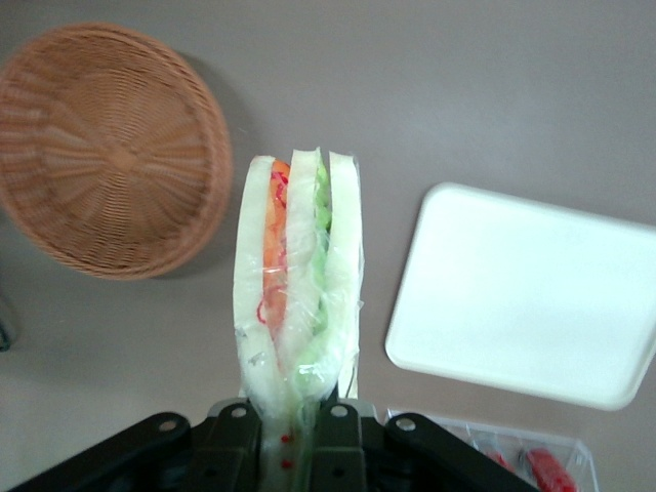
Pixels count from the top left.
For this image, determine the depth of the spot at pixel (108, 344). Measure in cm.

The range from the camera to the spot at pixel (108, 344) is 58.4 cm.

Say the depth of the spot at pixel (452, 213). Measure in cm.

In camera coordinates, the spot at pixel (452, 213) has a depth of 52.6 cm.

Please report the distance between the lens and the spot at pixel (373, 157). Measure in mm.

The spot at pixel (373, 157) sits 514 mm from the camera.

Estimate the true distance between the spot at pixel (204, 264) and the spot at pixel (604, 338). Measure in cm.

The estimated distance from the spot at pixel (604, 338) to the spot at pixel (204, 264) is 57.9 cm.

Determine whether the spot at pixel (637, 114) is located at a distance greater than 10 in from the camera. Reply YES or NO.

YES

